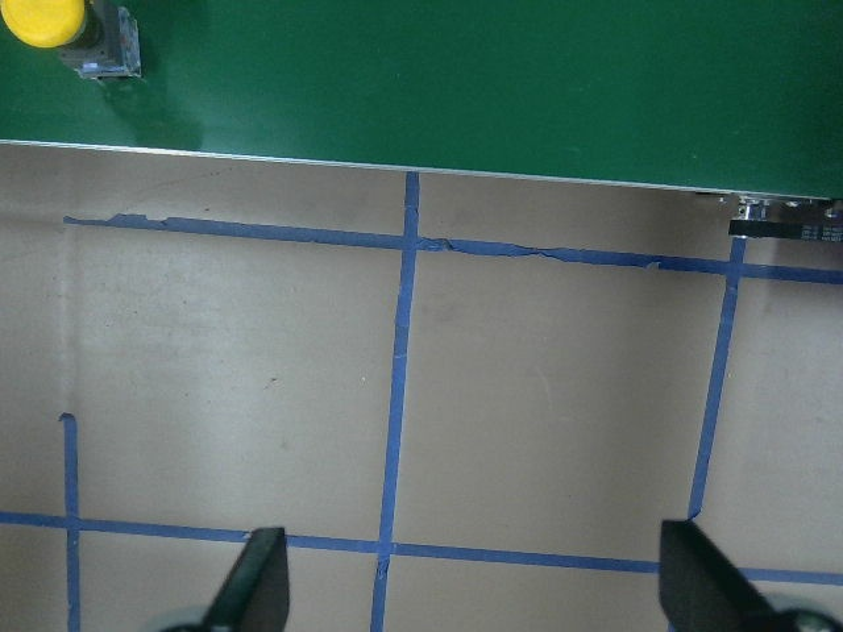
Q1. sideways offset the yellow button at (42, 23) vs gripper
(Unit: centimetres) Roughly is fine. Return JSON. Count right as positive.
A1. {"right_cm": -20}

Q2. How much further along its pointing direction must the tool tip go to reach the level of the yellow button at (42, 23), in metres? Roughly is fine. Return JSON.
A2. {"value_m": 0.16}

